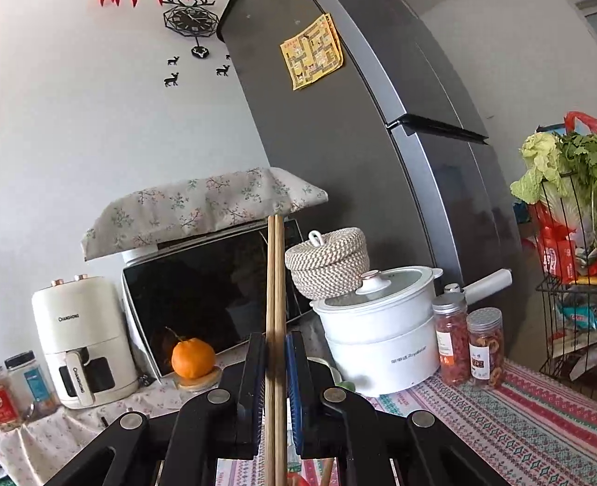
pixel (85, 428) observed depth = 390 millimetres.
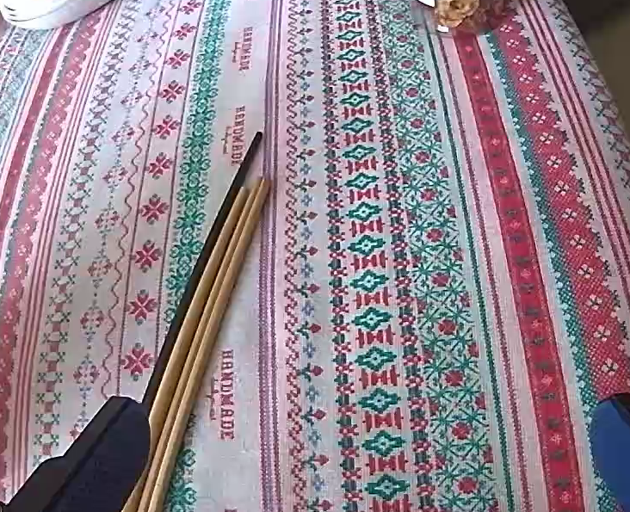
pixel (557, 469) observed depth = 174 millimetres.
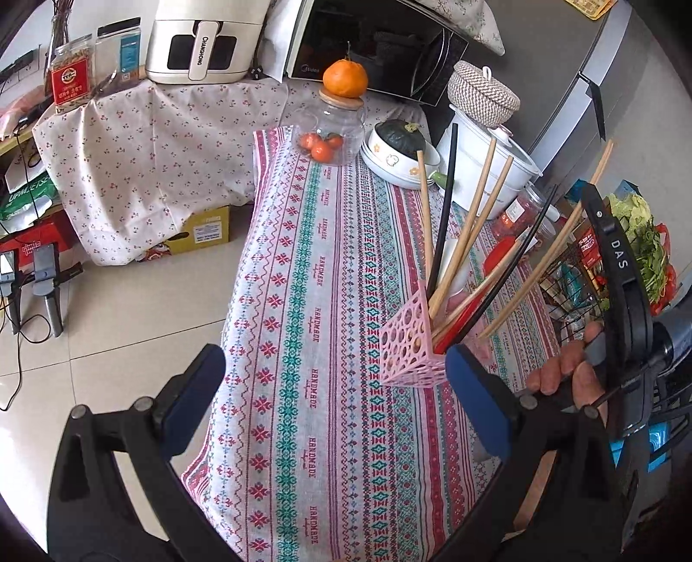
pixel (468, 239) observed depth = 176 millimetres.
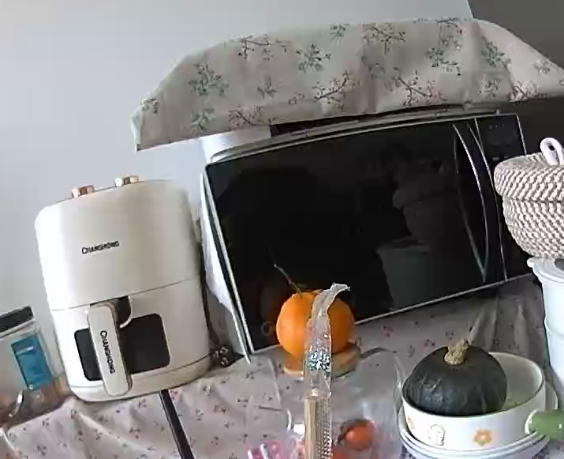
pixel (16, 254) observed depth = 840 millimetres.
